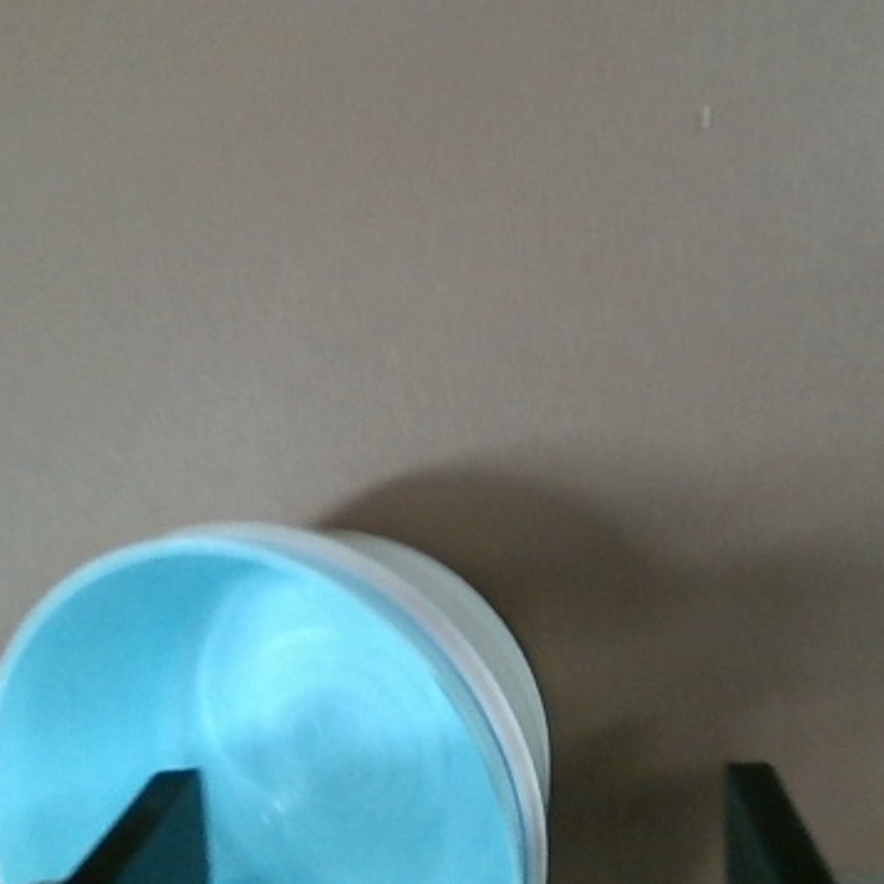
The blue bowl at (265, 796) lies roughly 3 in from the fingertips.
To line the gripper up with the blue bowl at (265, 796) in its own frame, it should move 2 in left and 1 in down.
